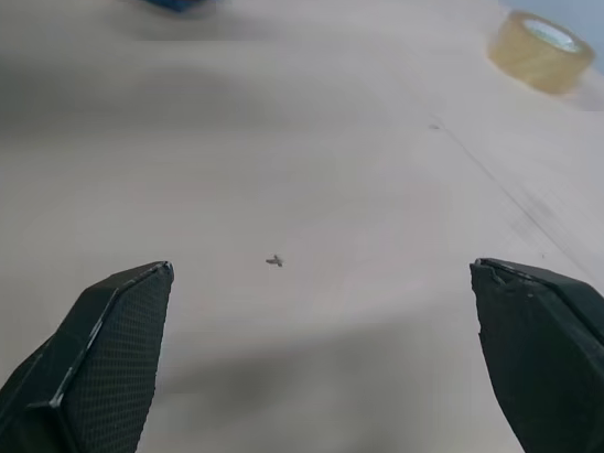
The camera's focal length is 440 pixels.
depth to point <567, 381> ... 2.6 inches
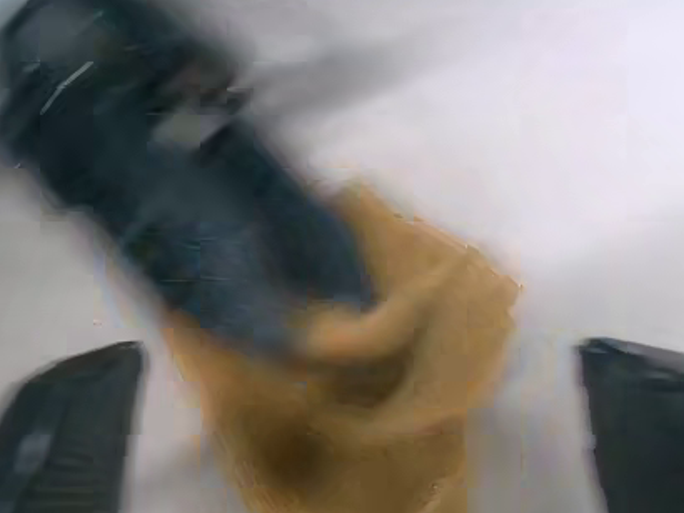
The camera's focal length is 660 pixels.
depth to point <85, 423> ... 2.9 inches
